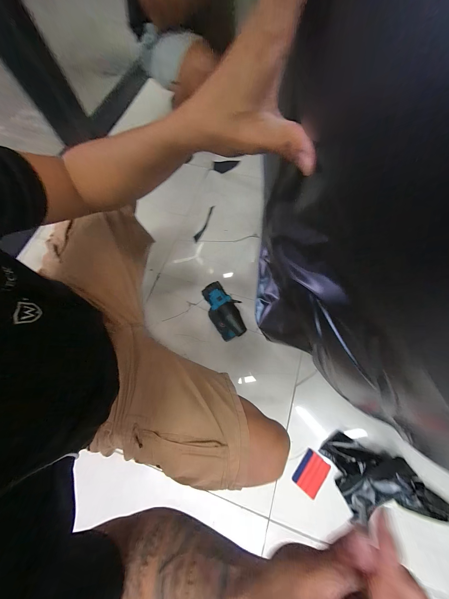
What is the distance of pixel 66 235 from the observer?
0.389 m

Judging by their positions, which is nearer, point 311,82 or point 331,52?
point 331,52

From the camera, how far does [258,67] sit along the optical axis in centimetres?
12.6

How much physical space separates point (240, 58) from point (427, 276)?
551 mm

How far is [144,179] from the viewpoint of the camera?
0.247 metres

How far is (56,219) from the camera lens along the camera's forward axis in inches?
11.03

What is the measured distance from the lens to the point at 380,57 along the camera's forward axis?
0.189 meters

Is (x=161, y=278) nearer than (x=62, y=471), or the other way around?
(x=62, y=471)

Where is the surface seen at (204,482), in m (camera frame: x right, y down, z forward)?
(-0.035, 0.315, 0.350)

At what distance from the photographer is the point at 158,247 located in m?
0.849

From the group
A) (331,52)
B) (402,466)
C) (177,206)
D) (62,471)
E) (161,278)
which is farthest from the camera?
(177,206)

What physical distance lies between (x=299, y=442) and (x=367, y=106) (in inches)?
30.43

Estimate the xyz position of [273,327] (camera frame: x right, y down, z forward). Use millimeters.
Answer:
(76, 44, 315)

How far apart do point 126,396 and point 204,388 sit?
143 mm

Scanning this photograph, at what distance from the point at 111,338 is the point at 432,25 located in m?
0.528

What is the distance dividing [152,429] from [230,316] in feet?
0.893

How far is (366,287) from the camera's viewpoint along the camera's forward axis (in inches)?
20.48

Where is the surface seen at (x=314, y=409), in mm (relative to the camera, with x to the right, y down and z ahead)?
(290, 355, 655)

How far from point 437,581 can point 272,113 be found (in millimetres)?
1052

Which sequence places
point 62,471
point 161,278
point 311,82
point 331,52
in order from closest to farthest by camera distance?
point 331,52 < point 311,82 < point 62,471 < point 161,278

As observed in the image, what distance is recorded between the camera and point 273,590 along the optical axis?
0.148 metres

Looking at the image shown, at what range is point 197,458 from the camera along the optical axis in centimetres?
33.9

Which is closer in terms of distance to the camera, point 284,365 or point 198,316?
point 284,365
